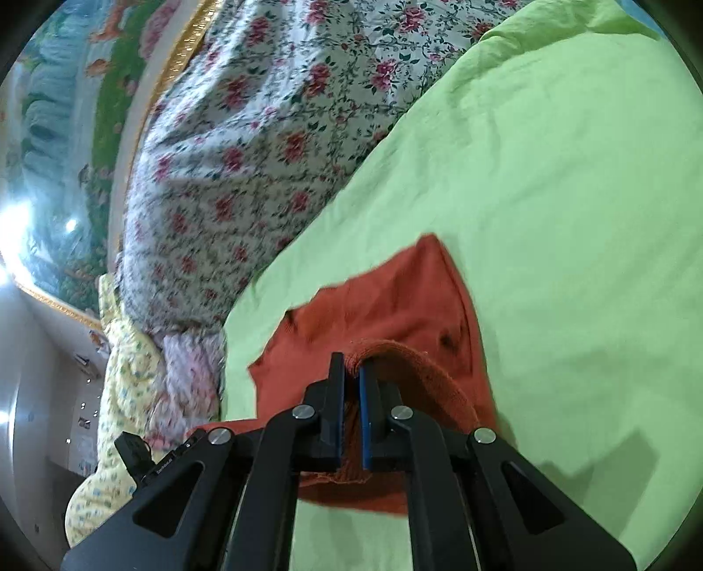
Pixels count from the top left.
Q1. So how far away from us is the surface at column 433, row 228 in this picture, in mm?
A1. 299 mm

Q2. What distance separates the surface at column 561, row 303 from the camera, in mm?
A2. 167 mm

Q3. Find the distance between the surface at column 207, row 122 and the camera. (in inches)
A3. 12.8 in

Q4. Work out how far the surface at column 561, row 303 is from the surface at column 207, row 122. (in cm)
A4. 51.0 cm

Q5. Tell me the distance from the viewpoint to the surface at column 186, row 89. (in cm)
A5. 30.4 cm

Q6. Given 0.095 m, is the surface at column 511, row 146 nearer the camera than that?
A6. no

